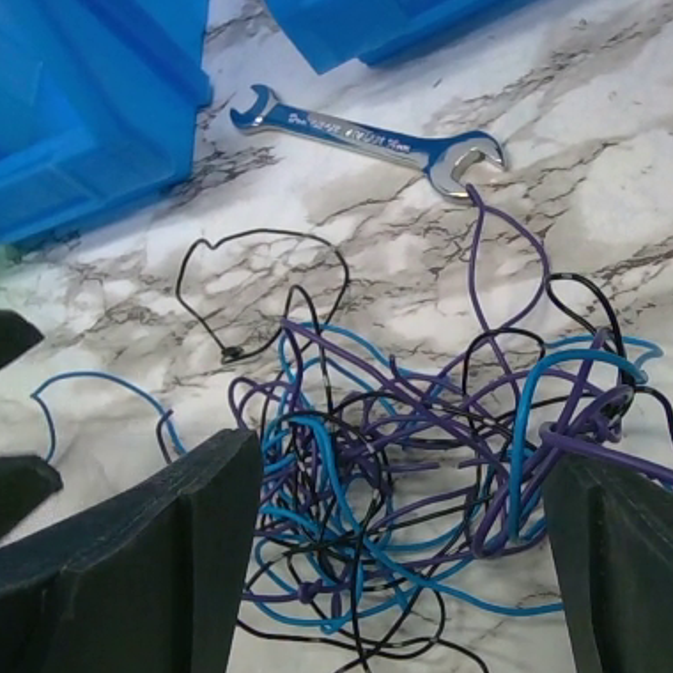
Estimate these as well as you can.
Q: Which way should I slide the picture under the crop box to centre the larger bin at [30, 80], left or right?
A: right
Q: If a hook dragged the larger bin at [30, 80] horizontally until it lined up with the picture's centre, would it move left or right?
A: right
